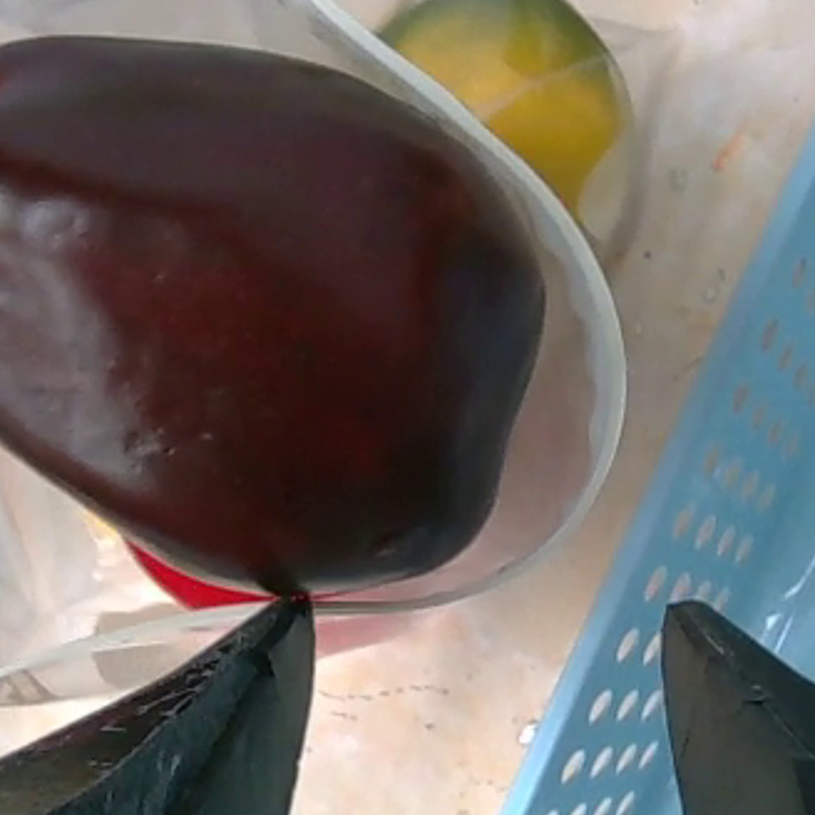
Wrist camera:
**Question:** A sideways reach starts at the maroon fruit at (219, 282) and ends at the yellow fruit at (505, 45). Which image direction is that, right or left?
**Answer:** right

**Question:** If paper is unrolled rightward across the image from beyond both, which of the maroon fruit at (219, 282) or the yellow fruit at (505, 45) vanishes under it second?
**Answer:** the yellow fruit

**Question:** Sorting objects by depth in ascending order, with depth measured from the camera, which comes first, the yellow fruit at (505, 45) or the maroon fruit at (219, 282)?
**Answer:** the maroon fruit

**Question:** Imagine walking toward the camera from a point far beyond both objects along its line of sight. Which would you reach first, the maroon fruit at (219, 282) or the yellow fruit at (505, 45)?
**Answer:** the yellow fruit

